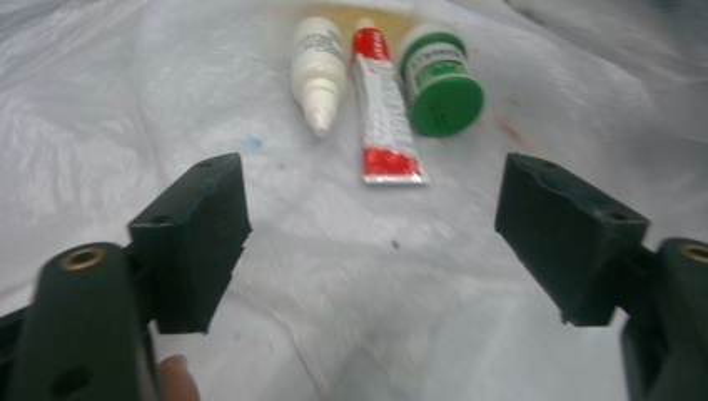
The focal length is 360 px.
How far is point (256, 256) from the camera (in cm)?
15.3
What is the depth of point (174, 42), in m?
0.228
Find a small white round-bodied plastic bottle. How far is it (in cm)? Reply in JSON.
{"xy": [318, 77], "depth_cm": 20.1}
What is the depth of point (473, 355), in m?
0.142
